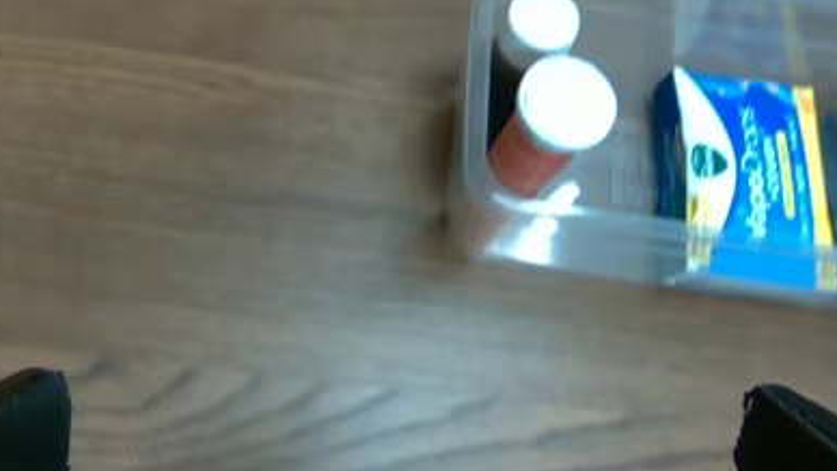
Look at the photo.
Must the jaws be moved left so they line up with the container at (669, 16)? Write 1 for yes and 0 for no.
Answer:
0
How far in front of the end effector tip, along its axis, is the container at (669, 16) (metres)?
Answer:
0.271 metres
